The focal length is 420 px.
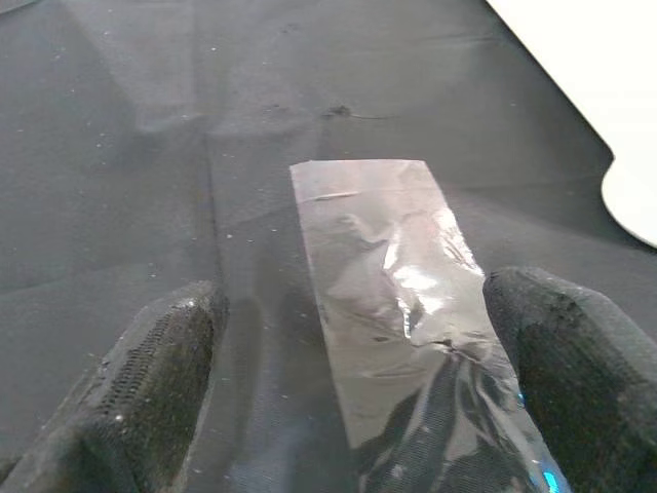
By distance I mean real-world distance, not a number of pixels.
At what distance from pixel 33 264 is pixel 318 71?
6.81 inches

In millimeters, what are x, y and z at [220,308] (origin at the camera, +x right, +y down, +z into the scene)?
(-26, 15, 97)

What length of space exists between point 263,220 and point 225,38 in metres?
0.156

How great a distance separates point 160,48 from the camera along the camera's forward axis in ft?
0.825

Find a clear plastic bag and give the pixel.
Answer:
(394, 298)

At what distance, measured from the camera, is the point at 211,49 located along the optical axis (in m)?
0.252

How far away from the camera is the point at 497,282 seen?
0.096 m

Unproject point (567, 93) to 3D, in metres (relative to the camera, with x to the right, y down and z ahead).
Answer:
(0.131, -0.085, 0.232)

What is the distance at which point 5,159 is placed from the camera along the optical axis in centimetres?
18.4

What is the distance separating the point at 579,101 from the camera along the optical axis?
0.739 ft

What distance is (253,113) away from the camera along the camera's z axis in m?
0.215

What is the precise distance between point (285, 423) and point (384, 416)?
0.027 metres

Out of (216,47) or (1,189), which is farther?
(216,47)

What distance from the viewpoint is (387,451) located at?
104 mm

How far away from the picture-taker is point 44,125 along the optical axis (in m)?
0.199

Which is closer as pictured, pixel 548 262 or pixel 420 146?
pixel 548 262

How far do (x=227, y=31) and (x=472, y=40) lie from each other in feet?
0.510

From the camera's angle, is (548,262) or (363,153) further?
(363,153)
